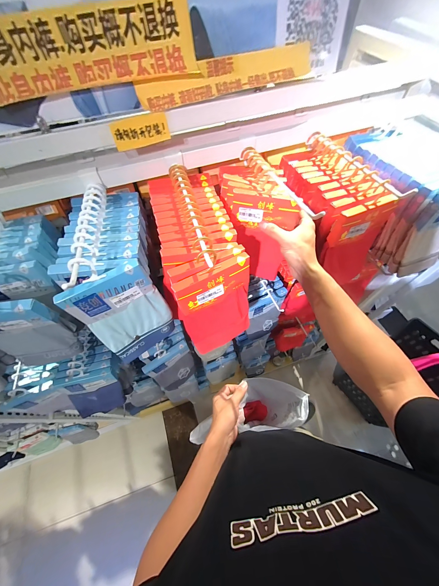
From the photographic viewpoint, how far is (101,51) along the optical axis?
0.317 metres

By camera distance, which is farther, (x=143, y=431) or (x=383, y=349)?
(x=143, y=431)

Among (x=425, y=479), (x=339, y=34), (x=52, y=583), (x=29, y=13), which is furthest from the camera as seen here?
(x=52, y=583)

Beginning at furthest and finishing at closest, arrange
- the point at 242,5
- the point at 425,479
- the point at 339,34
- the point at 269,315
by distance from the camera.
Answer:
1. the point at 269,315
2. the point at 339,34
3. the point at 242,5
4. the point at 425,479

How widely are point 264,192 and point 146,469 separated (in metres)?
1.698

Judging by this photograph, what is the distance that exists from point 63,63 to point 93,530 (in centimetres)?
203.2

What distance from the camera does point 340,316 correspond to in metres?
0.376

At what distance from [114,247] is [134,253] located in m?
0.039

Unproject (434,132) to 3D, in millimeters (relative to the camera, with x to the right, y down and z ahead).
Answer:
(474, -352, 502)

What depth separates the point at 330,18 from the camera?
369mm

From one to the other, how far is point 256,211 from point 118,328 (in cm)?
32.3

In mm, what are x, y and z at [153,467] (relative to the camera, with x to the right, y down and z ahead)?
(-424, 1121, 1347)

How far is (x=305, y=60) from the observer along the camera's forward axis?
38.9 centimetres

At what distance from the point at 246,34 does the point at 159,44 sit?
13.7 cm

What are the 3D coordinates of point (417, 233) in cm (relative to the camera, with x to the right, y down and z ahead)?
(37.5, -11.1, 42.3)

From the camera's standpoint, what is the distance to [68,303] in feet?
0.976

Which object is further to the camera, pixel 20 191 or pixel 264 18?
pixel 20 191

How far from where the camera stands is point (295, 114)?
49.1cm

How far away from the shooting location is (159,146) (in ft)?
1.476

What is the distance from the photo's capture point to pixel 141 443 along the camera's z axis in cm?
139.1

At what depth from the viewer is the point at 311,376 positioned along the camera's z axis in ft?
4.906

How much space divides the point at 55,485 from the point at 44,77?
1.994 meters

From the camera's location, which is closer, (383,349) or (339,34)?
(383,349)
